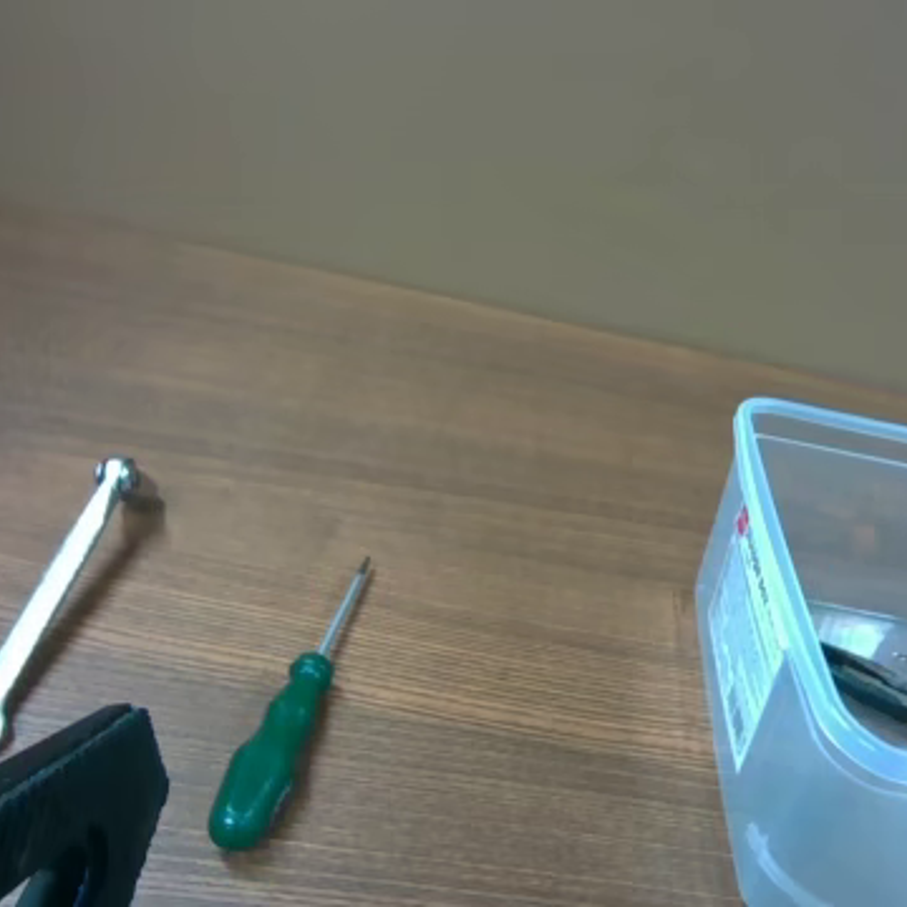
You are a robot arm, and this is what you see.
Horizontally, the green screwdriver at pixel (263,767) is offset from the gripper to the left.
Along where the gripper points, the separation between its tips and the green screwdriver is 11.2 cm.
